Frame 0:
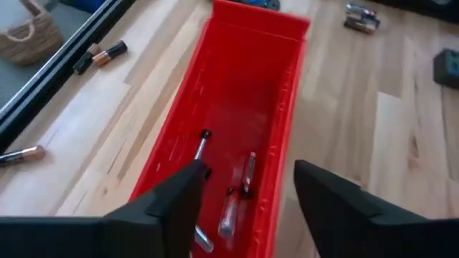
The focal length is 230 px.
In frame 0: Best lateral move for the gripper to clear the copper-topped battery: right.
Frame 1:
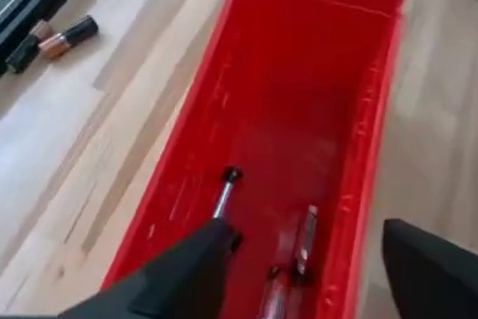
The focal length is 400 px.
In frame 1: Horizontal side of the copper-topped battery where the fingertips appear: right
